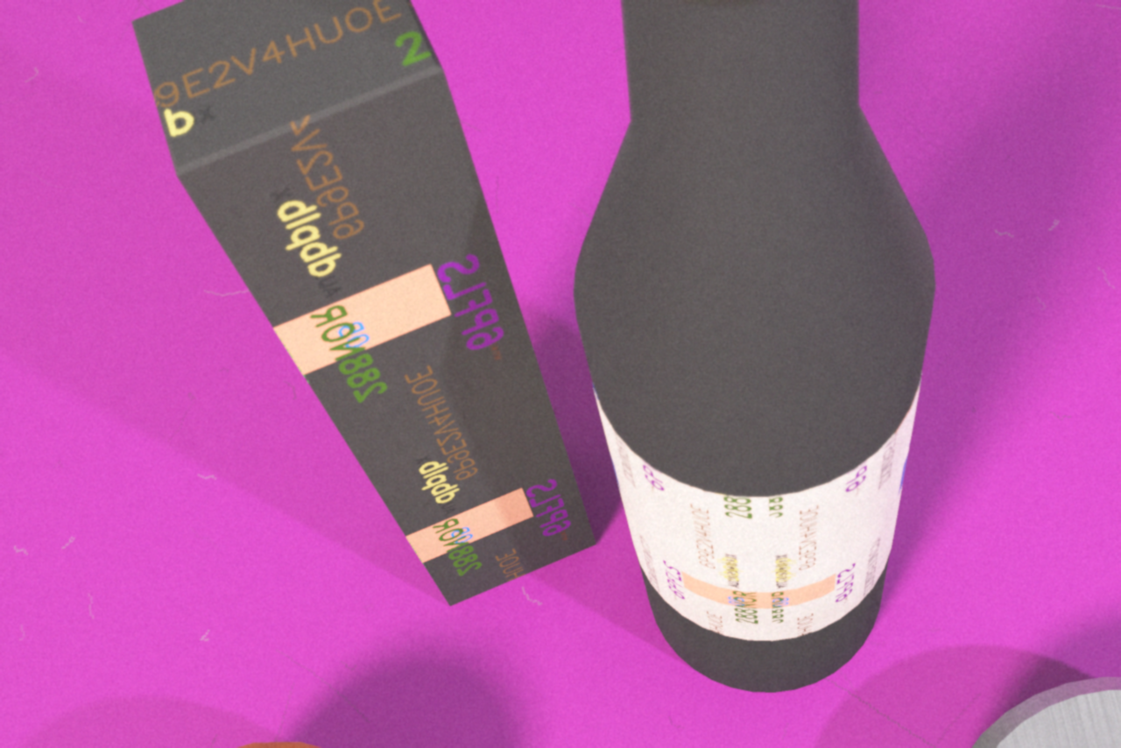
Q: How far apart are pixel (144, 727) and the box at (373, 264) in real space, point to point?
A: 18.0 centimeters.
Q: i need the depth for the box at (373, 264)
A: 22.2 centimeters.
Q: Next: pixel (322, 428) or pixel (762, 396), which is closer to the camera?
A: Pixel (762, 396).
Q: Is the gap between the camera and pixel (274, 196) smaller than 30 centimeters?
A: Yes.
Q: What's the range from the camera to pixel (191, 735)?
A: 33.8 centimeters.
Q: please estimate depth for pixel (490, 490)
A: 30.1 centimeters.
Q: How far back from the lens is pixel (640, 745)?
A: 31.9 centimeters.
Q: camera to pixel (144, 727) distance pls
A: 34.1 centimeters.
